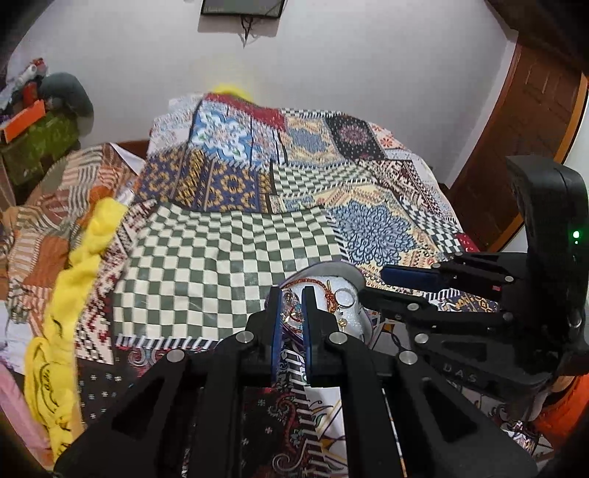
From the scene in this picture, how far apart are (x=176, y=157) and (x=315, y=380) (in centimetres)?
39.7

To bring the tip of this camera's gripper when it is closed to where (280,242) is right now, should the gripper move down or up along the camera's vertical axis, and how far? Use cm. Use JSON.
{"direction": "up", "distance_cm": 2.8}

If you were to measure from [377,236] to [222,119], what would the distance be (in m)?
0.38

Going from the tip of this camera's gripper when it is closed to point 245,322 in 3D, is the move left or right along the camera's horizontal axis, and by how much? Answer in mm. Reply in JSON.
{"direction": "left", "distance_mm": 49}

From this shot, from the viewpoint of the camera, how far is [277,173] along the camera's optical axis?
42.6 centimetres

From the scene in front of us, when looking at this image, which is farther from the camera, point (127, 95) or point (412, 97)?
point (412, 97)

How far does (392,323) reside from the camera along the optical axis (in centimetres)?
20.5

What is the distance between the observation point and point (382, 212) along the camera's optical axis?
34.1 cm

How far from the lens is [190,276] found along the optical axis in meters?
0.21

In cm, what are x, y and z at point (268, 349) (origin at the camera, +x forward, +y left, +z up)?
(7.4, 1.0, -4.1)

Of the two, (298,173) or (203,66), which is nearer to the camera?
(298,173)

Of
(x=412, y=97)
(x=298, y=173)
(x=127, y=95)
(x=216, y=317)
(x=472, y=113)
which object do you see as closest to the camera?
(x=216, y=317)

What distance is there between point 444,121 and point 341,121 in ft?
4.45

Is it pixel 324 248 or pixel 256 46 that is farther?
pixel 256 46

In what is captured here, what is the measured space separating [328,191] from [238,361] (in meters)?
0.34

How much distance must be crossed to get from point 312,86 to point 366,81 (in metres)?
0.34

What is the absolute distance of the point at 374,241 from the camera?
0.974 feet

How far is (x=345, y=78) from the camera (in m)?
1.06

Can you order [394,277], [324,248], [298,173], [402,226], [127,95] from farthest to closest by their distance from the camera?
[127,95]
[298,173]
[402,226]
[324,248]
[394,277]

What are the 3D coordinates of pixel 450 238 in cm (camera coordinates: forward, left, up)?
(34.7, -28.5, -0.3)

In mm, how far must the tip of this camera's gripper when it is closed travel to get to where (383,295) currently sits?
63

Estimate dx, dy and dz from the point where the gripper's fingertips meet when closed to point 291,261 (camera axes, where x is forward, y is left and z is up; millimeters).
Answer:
(125, 4, 7)

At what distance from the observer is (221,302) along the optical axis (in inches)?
8.19

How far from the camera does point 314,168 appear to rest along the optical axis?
473 millimetres

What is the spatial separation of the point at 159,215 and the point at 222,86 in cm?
109.0

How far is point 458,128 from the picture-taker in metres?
1.40

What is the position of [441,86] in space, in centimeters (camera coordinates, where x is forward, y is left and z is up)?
(110.4, -105.8, 109.2)
